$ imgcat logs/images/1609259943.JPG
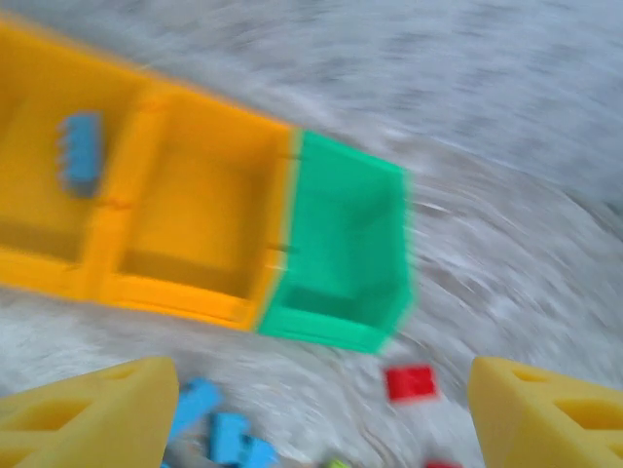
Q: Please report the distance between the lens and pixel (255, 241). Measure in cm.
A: 35.0
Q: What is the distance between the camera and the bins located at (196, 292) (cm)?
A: 28.9
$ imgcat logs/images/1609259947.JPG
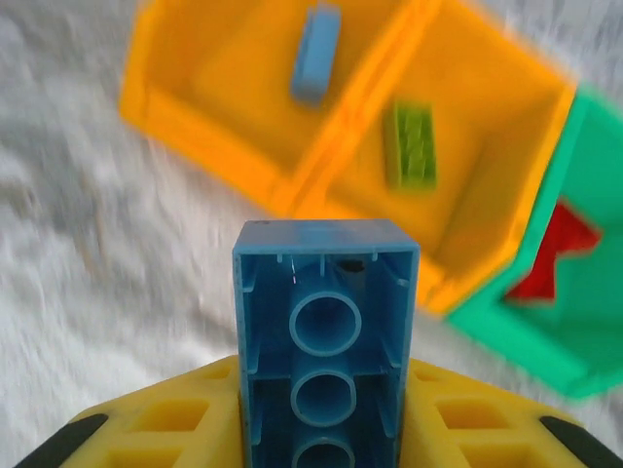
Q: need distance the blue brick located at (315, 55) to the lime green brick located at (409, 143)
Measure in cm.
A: 9.1
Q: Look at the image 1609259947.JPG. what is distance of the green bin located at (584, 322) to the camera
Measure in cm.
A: 28.6
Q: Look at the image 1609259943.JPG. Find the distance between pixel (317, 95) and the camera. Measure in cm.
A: 50.2
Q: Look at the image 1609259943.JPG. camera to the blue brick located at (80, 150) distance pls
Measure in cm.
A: 30.6
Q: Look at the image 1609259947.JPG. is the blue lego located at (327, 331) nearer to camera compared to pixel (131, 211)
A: yes
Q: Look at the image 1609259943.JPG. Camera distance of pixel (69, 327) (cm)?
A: 28.5
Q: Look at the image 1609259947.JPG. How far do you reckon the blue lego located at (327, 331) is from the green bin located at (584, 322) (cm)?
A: 28.9
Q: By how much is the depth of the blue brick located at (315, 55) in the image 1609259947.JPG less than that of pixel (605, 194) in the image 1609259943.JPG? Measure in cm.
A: 45.4
